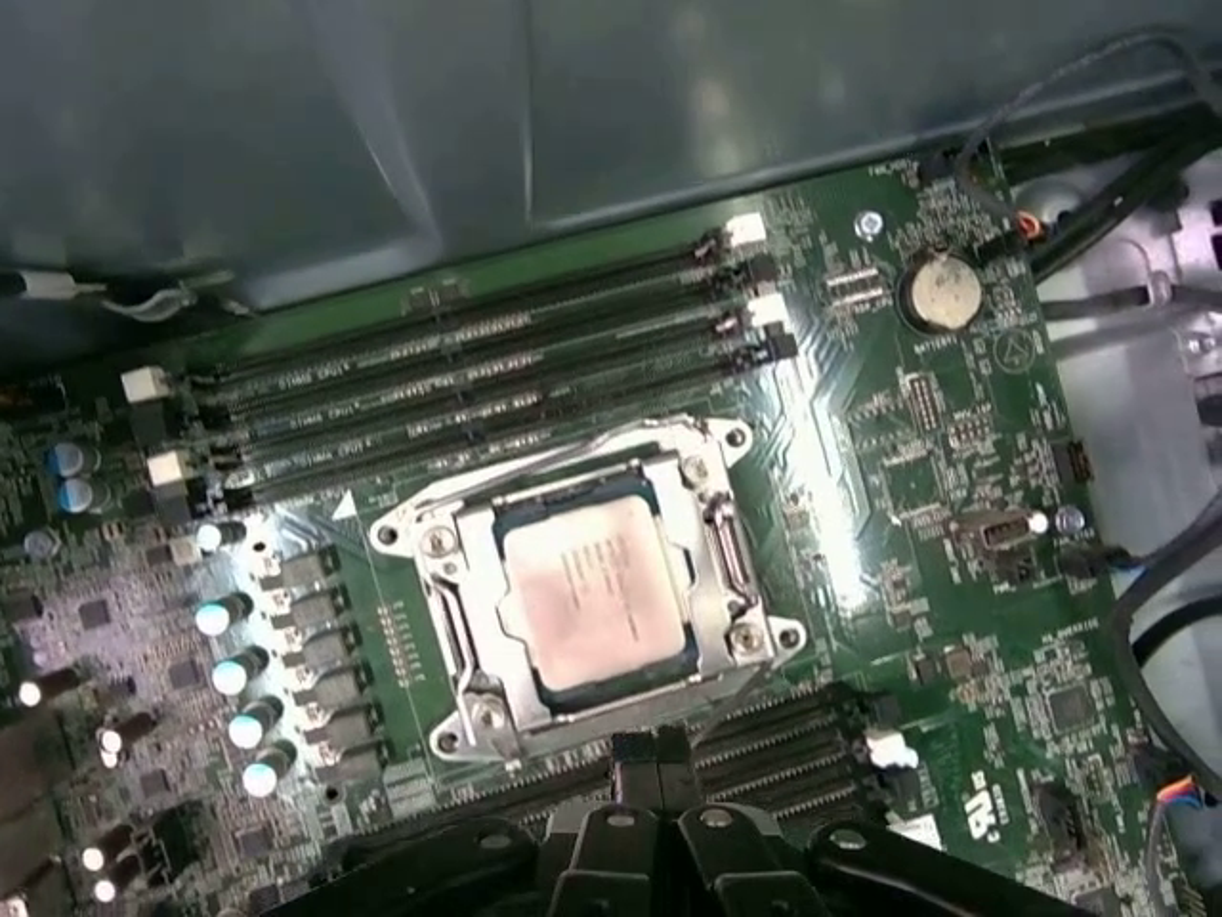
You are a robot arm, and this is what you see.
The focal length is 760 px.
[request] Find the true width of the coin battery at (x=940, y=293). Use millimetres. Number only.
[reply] 23
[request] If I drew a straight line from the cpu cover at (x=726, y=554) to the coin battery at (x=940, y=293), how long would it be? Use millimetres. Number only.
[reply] 91
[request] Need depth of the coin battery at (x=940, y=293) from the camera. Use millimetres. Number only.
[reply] 203
